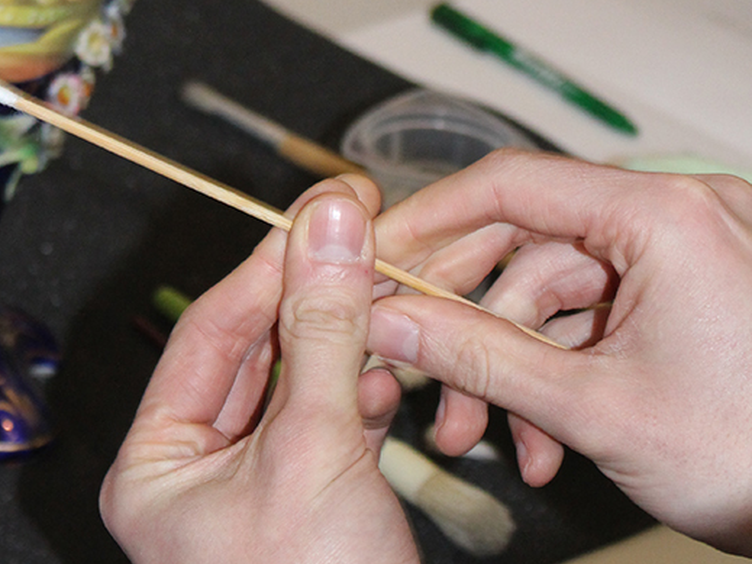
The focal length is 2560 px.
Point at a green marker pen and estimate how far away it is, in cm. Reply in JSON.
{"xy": [528, 64], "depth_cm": 93.2}
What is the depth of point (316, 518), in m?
0.611
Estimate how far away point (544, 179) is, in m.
0.683
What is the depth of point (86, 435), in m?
0.754
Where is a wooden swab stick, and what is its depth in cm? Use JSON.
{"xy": [193, 181], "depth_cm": 62.6}
